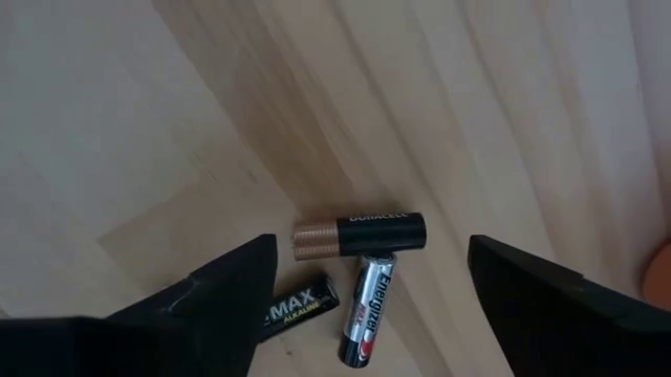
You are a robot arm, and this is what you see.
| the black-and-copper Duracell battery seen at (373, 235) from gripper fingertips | 1.4cm. |
